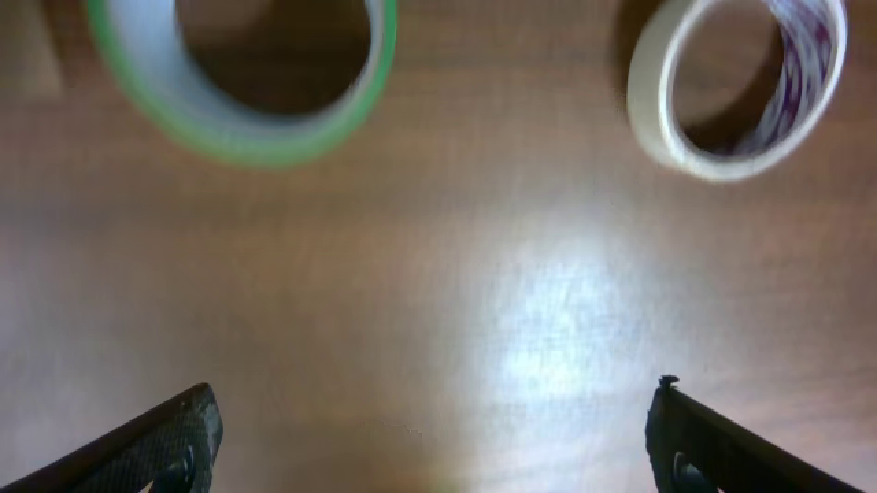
depth from camera for the tape roll at x=811, y=19
A rough figure will do. Reply in plain English. Close to 199 millimetres.
In camera terms, does the TCP go up or down to point at the tape roll at x=811, y=19? Reply in plain English. Up, in its own frame.
How far apart sideways are the gripper tips and the tape roll at x=811, y=19, and in what direction? A rough figure will do. Reply in plain English. 169 millimetres right.
